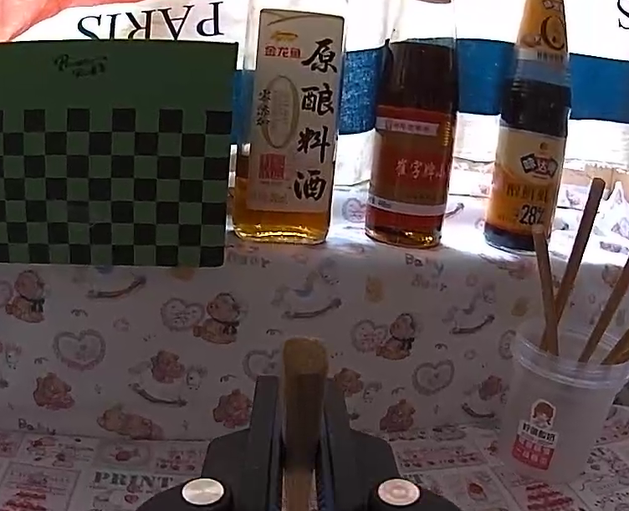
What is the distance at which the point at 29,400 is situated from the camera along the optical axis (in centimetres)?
31.8

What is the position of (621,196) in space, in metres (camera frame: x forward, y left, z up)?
(0.522, -0.361, 0.069)

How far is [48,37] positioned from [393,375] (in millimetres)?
381

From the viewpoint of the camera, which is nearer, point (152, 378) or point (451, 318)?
point (152, 378)

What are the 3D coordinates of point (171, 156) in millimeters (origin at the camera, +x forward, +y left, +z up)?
(277, 80, 56)

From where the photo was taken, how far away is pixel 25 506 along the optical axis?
0.839 feet

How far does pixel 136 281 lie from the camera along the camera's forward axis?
0.315m

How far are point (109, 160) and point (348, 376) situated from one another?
0.226 meters

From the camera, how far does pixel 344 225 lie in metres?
0.430

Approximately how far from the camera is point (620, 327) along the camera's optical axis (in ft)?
1.413

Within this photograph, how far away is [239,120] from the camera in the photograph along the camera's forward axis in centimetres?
35.0

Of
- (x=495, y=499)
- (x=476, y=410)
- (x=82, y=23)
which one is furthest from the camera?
(x=476, y=410)

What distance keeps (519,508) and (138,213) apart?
1.038ft

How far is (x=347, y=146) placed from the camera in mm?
394

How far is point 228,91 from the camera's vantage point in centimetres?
27.3

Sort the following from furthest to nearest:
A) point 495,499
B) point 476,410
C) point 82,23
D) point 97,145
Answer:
point 476,410
point 82,23
point 495,499
point 97,145

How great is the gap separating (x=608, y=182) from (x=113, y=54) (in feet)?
1.866

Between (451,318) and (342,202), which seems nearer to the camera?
(451,318)

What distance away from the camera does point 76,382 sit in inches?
12.71

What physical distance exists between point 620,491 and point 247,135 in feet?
1.272

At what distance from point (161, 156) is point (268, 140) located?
88 millimetres

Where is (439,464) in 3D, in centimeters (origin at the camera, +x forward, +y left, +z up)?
(35.7, -9.5, -15.7)
